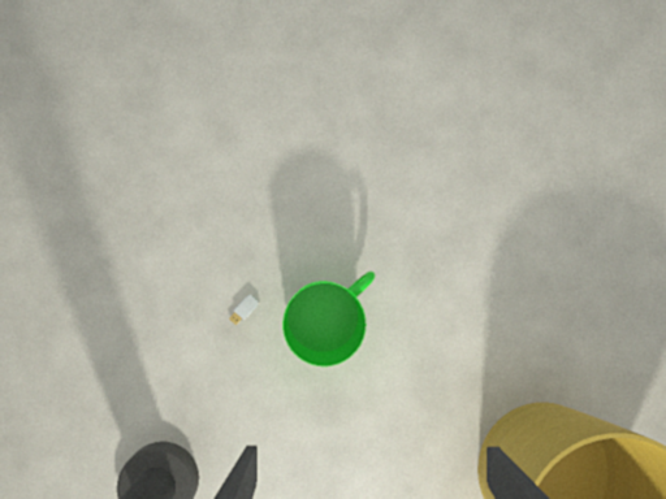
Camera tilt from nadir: 4°
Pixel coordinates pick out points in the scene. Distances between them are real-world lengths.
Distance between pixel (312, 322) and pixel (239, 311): 8.9 centimeters
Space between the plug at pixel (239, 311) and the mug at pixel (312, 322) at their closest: 3.6 centimeters
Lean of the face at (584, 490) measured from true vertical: 90°
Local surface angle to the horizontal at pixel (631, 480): 84°
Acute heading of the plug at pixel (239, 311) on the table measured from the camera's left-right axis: 47°
